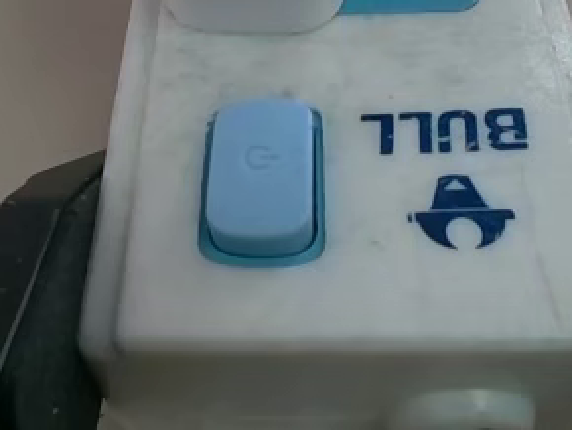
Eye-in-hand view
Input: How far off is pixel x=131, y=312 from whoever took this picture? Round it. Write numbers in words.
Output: eight centimetres
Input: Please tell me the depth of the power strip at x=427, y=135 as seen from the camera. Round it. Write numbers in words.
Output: nine centimetres
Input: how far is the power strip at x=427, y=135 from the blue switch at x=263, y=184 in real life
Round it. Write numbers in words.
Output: two centimetres
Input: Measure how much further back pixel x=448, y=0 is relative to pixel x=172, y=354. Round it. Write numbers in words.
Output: two centimetres
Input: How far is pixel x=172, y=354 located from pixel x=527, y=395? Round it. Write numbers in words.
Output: four centimetres
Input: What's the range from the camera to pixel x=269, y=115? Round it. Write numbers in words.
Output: nine centimetres
